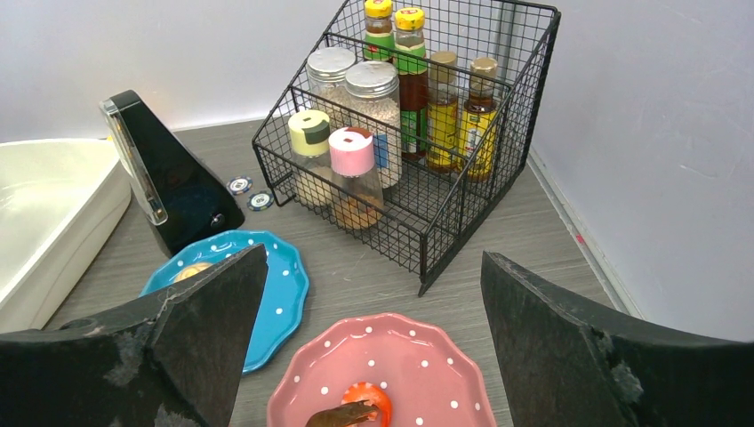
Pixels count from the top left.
Query: Starting at the gripper's fingertips, how far do you go along each camera axis (x right, y down, z forward) to get to the shrimp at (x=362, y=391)? Answer in inches as x, y, z.
Result: (-0.5, 5.6, 7.7)
